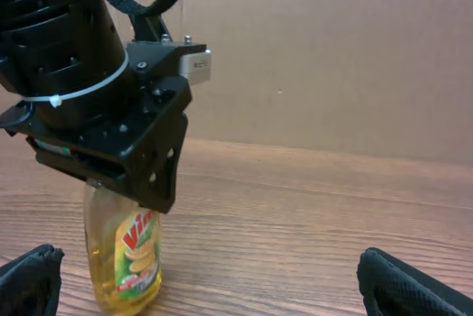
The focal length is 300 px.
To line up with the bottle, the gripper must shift left.
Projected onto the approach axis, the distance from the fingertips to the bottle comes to 8.9 cm.
